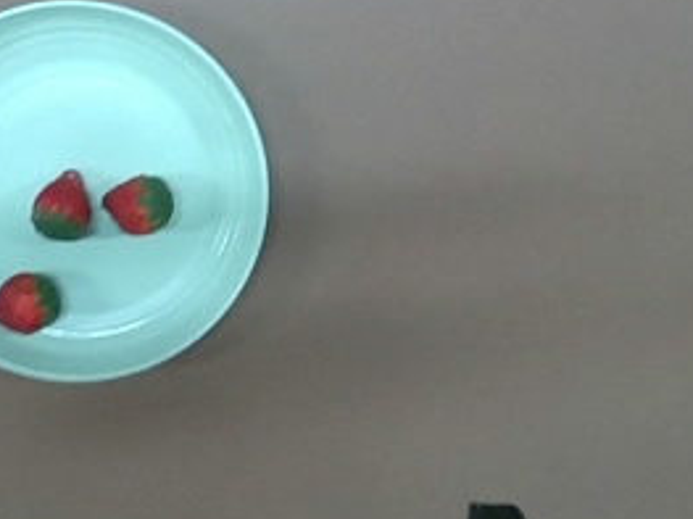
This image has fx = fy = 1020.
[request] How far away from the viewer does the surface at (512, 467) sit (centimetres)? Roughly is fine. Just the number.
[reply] 60
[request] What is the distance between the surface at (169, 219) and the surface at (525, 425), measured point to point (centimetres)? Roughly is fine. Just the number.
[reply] 23
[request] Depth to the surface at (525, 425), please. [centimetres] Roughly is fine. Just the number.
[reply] 59
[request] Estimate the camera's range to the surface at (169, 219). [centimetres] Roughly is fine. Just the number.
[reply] 52
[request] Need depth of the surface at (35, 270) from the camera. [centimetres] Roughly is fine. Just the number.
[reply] 53
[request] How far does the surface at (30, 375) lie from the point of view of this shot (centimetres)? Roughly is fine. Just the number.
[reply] 53
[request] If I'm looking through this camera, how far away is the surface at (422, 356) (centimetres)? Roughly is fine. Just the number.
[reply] 58
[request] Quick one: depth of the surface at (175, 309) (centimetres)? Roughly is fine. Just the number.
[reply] 54
